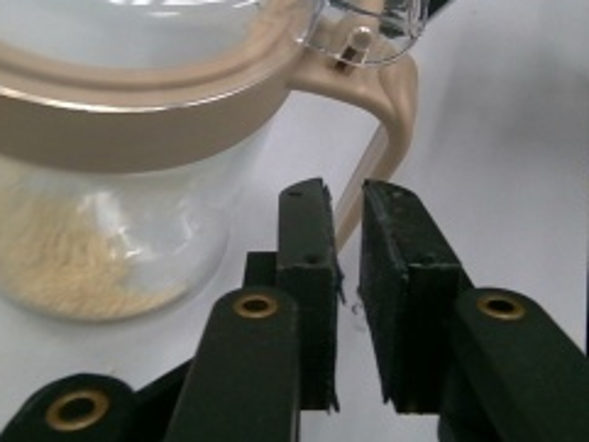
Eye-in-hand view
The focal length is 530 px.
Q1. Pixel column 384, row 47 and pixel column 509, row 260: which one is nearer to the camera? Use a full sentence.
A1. Weighing pixel column 384, row 47 against pixel column 509, row 260 for camera distance, the nearer is pixel column 384, row 47.

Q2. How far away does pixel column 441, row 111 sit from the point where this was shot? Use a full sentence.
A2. Pixel column 441, row 111 has a depth from the camera of 236 mm.

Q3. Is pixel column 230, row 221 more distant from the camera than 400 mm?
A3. No

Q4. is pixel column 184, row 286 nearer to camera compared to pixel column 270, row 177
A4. Yes

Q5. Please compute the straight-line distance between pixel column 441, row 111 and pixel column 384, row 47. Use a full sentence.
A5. Measured in 3D, the distance from pixel column 441, row 111 to pixel column 384, row 47 is 151 mm.

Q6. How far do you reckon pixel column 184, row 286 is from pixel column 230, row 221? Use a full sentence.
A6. In the real scene, pixel column 184, row 286 and pixel column 230, row 221 are separated by 28 mm, point to point.

